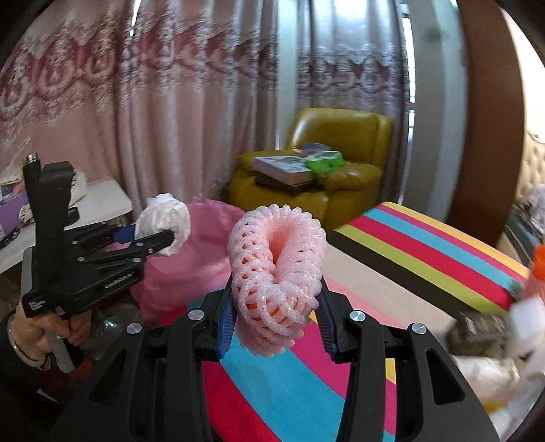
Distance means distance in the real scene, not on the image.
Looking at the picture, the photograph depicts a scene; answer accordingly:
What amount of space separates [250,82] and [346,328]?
1674 millimetres

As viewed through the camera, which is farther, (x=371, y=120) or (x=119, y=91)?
(x=371, y=120)

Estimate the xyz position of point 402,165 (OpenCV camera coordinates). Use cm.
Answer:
(105.3, -49.6, 145.2)

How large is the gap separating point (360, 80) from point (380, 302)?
6.263 feet

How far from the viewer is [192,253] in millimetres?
440

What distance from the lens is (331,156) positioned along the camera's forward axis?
130.4 cm

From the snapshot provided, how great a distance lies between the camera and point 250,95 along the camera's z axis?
135.6 centimetres

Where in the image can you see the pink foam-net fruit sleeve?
(278,272)

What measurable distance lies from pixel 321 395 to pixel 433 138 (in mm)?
1616

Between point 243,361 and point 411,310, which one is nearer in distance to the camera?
point 243,361

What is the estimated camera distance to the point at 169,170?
105.2 cm

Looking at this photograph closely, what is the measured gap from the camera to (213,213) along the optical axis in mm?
418

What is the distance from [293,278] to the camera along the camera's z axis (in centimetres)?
9.5

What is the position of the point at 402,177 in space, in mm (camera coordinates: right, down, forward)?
(1060, -399, 1487)

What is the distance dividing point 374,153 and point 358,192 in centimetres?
57.7

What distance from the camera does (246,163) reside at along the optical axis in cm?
135.4

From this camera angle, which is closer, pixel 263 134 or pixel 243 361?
pixel 243 361

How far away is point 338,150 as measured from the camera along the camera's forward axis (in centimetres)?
147.7
